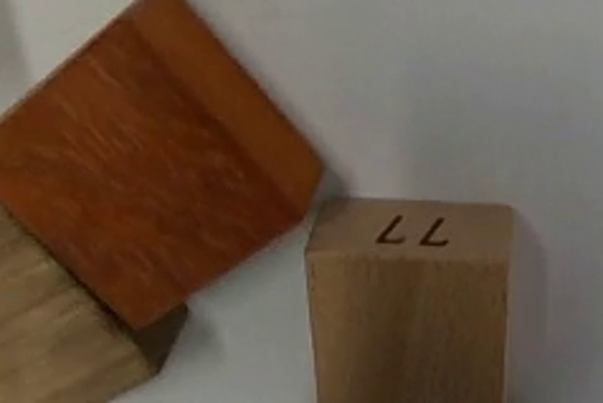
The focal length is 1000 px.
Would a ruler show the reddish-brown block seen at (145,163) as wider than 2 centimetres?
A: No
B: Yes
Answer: B
